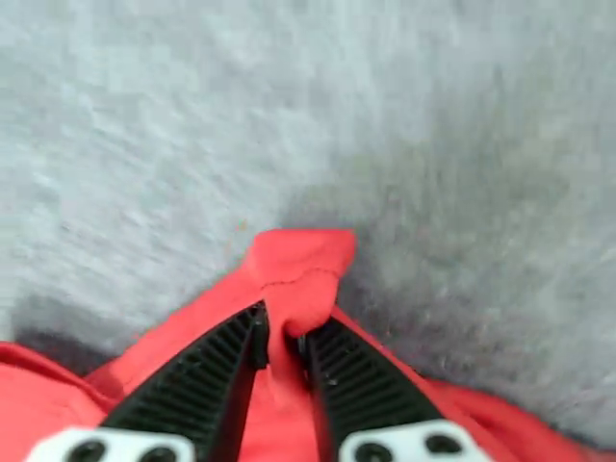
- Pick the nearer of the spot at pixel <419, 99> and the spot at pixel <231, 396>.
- The spot at pixel <231, 396>.
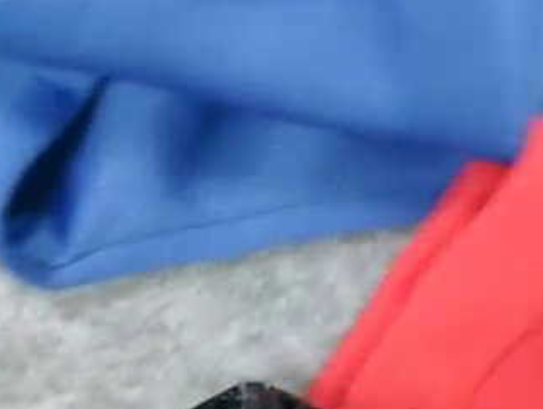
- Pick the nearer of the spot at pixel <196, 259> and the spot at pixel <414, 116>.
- The spot at pixel <414, 116>.
